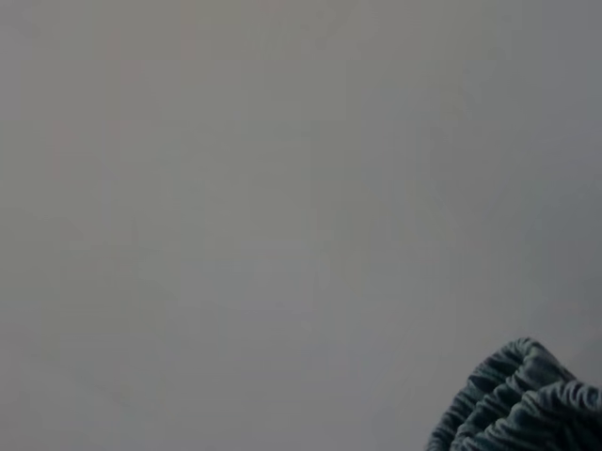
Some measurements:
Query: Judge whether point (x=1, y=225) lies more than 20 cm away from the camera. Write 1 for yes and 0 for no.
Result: 1
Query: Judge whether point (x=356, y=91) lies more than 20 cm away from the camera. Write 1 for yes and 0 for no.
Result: 1
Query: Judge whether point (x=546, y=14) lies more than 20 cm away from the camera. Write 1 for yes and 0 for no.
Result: 1
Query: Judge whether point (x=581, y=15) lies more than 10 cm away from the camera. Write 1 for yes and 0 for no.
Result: 1
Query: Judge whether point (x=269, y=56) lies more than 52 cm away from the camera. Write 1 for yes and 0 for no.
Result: 0
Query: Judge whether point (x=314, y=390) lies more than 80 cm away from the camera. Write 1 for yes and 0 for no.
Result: 0
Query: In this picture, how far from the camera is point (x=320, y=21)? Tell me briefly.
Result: Roughly 28.7 cm.
